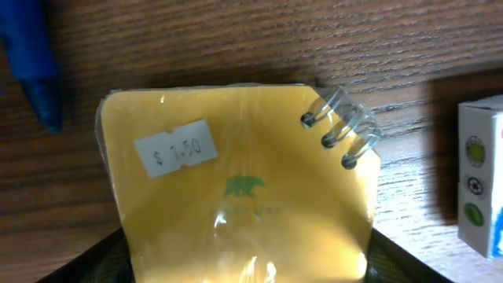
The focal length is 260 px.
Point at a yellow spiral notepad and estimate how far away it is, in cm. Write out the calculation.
Pixel: (236, 158)
Endpoints: (111, 183), (376, 183)
Size in the image = 376 - 111 = 265 px
Physical size ~ 7.6 cm
Distance = focal length * physical size / size in the image = 260 * 7.6 / 265 = 7.5 cm
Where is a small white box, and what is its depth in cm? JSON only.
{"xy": [481, 185], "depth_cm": 7.9}
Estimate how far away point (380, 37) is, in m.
0.08
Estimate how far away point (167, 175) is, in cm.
7.1
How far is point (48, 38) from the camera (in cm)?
7.6
